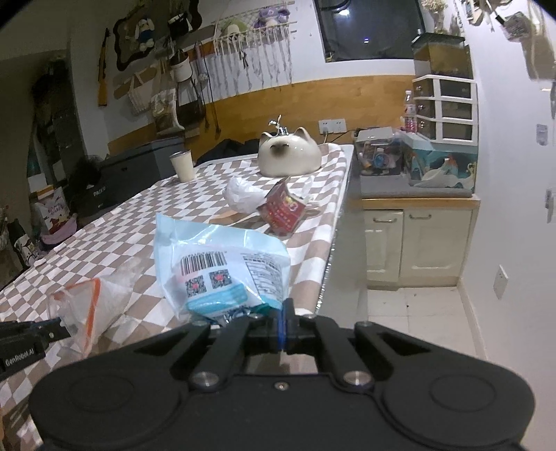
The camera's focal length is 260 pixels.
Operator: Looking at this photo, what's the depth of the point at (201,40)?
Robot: 133.1 centimeters
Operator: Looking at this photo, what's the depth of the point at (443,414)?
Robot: 3.6 centimeters
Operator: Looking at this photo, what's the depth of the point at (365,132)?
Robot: 127.8 centimeters
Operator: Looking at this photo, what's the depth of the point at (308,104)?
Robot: 144.4 centimeters
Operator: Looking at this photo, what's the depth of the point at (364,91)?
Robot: 130.8 centimeters
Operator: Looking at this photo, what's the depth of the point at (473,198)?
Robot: 90.3 centimeters
